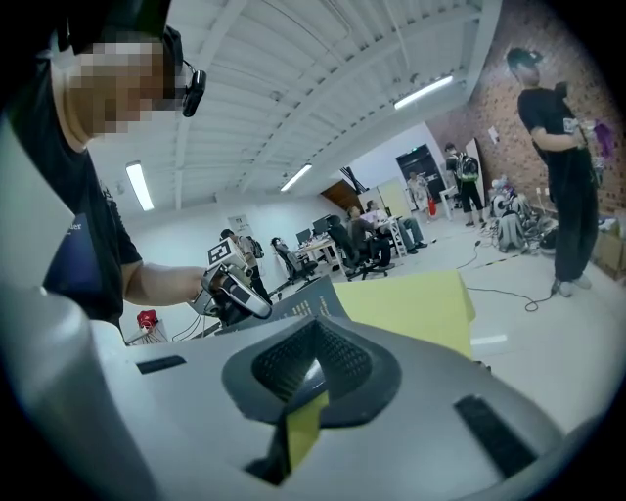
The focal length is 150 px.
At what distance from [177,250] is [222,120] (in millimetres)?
2606

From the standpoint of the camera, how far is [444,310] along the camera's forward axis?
25.1 cm

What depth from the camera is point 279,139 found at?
2188 mm

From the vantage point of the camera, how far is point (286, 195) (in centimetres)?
474.4

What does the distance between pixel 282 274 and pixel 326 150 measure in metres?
3.48

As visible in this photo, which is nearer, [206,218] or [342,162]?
[206,218]

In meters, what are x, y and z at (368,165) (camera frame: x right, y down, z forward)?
(2.426, -3.657, 5.963)

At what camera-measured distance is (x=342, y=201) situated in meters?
5.62

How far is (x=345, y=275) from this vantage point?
277.3 centimetres

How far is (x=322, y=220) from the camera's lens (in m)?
3.62

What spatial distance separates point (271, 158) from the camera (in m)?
2.98

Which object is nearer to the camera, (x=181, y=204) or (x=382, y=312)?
(x=382, y=312)

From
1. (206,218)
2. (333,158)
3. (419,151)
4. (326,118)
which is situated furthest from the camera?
(419,151)

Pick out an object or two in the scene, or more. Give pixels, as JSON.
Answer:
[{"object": "book", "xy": [308, 304]}]

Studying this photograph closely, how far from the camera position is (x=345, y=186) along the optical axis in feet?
17.57

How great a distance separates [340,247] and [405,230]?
121.3cm

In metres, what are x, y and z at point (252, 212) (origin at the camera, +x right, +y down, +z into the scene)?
(-1.652, -0.925, 3.767)

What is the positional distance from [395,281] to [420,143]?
27.431ft
